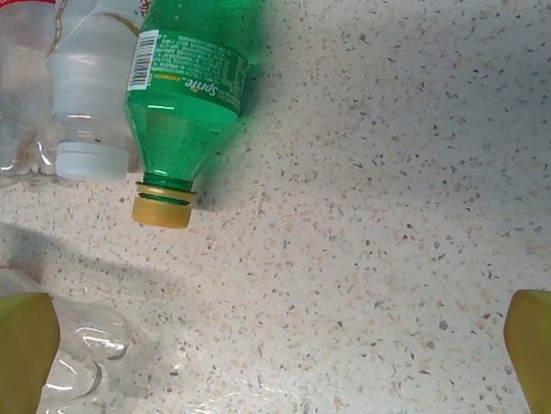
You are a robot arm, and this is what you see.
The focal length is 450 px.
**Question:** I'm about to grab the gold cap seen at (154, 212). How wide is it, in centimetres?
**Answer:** 1.8 centimetres

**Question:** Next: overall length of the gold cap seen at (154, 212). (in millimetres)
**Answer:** 29 millimetres

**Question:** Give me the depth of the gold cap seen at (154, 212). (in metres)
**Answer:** 0.224 metres

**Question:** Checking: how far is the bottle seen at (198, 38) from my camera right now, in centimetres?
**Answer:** 22.2 centimetres

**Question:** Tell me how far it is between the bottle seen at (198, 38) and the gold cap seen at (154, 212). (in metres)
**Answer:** 0.088 metres

